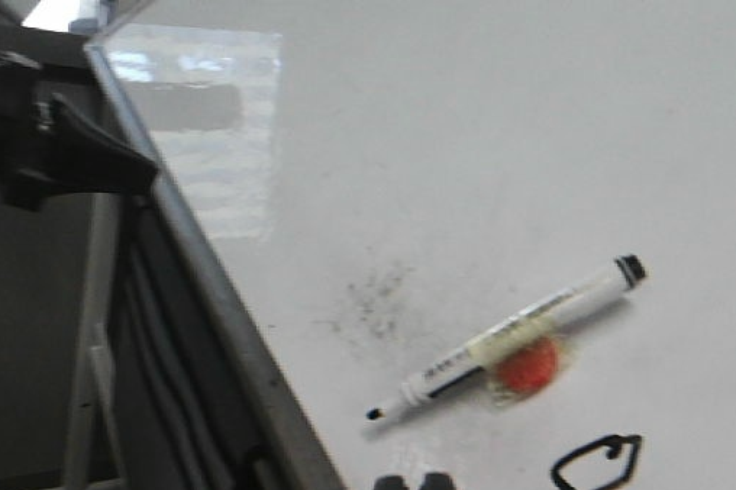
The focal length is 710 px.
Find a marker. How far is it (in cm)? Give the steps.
Pixel: (586, 297)
Endpoints: (366, 415), (641, 265)
Span in pixels = sqrt((641 - 366)^2 + (415 - 265)^2) = 313 px
True span ≈ 14.5 cm
Distance = focal length * true span / span in pixels = 710 * 14.5 / 313 = 32.9 cm
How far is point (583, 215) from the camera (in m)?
0.354
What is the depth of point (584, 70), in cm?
40.5
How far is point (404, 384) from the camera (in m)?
0.344
